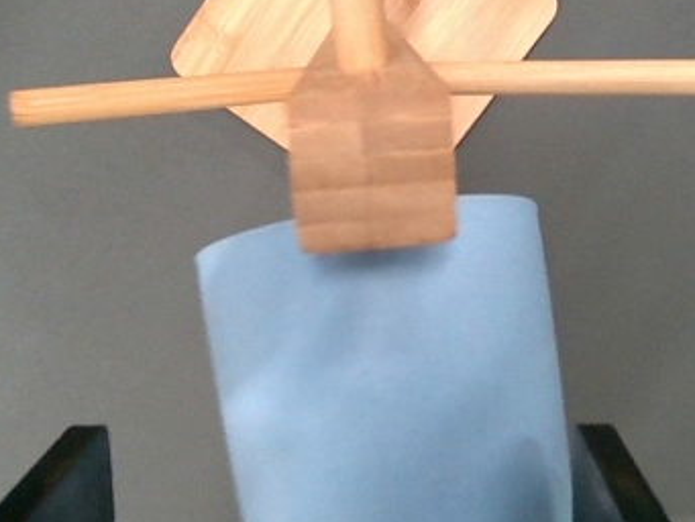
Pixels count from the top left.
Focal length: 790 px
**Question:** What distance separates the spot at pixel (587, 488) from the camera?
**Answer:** 5.6 in.

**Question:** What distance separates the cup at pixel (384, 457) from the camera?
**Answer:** 6.1 in.

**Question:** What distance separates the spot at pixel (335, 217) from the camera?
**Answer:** 5.0 in.

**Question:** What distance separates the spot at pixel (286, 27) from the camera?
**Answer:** 17.4 in.

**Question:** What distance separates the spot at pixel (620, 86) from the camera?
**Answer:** 8.2 in.

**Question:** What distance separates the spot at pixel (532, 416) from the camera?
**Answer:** 6.4 in.

